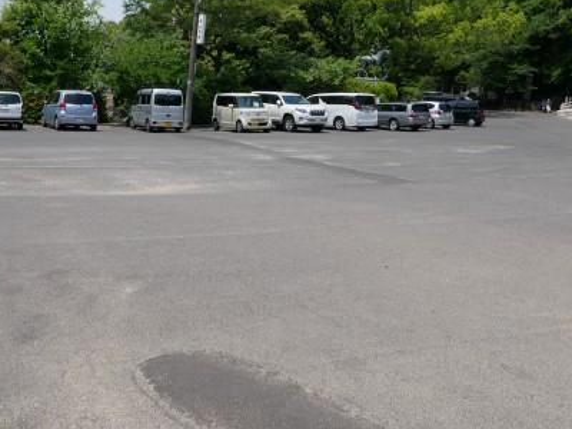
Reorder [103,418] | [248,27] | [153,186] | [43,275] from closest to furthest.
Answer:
[103,418]
[43,275]
[153,186]
[248,27]

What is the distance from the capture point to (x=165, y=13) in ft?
131

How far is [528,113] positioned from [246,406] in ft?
237

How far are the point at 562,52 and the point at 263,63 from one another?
41797 millimetres

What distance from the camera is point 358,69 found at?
49.1 m

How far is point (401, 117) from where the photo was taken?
134 feet

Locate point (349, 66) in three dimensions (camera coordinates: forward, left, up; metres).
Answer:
(47.16, -4.01, 9.41)

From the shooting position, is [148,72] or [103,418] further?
[148,72]

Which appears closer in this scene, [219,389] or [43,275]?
[219,389]

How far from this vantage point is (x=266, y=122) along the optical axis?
113 feet

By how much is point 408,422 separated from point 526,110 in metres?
78.8

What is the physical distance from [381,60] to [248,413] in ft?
169

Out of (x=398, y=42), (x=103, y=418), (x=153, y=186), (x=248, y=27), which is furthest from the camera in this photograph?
(x=398, y=42)

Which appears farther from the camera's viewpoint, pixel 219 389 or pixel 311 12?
pixel 311 12

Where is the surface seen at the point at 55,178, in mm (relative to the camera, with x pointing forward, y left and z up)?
(14976, 4793, 754)

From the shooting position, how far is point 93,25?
39815 millimetres

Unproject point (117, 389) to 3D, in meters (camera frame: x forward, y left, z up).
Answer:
(4.53, 1.04, -1.08)

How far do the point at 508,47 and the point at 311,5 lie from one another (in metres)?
29.7

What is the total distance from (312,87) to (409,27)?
8.89 metres

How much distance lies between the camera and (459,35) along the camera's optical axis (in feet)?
168

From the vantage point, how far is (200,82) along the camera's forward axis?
1581 inches

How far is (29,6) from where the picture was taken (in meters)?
38.5

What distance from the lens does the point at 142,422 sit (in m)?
4.10
